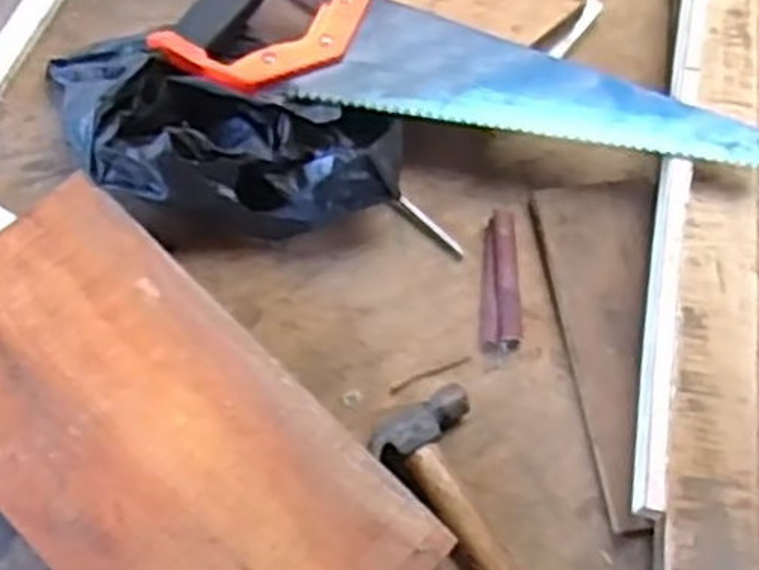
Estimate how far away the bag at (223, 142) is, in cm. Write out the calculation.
Edges: (48, 82), (400, 196)
Actual size ≈ 26.2 cm
Size in pixels = √((400 − 48)² + (196 − 82)²) = 370 px
Focal length ≈ 1000 px
Depth = focal length × actual size / size in pixels = 1000 × 26.2 / 370 = 70.8 cm
